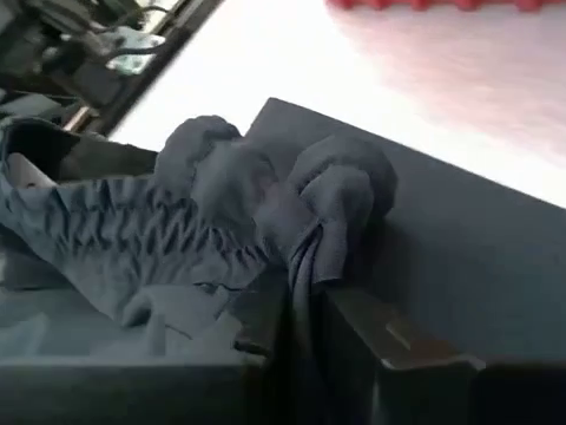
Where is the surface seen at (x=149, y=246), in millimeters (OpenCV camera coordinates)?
(-55, 14, 154)

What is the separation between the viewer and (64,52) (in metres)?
0.371

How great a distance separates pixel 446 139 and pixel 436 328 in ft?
0.308

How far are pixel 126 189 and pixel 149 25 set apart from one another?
14.58 inches

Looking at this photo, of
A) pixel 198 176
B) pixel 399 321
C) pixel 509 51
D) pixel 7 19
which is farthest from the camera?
pixel 7 19

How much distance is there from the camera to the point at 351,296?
82mm

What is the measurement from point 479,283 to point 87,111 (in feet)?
1.345

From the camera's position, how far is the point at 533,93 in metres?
0.180

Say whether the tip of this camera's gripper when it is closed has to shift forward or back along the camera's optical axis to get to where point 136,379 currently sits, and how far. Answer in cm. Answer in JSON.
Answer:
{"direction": "back", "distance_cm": 7.6}

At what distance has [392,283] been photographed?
0.554 ft

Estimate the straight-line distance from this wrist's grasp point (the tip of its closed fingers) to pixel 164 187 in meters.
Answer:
0.072

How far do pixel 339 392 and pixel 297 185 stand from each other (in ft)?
0.197

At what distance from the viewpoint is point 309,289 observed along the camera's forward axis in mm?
89

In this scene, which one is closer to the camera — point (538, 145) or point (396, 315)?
point (396, 315)

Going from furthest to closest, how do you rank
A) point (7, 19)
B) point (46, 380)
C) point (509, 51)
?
point (7, 19) → point (509, 51) → point (46, 380)

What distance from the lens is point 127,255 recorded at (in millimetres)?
158

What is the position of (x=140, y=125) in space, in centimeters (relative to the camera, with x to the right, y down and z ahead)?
(-15.0, -9.1, 39.4)

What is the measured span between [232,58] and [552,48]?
25.9 centimetres

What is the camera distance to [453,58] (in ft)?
0.710

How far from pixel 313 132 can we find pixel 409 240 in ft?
0.318

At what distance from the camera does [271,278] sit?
0.092 m

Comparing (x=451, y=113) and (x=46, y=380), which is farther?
(x=451, y=113)

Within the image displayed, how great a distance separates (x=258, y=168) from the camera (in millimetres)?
126

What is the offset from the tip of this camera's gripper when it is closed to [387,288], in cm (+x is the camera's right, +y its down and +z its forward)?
(4.1, 1.4, 5.9)

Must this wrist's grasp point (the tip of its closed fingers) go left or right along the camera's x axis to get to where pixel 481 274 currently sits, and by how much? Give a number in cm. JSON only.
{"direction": "right", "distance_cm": 7.3}

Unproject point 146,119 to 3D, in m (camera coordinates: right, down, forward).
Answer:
(-0.143, -0.097, 0.393)
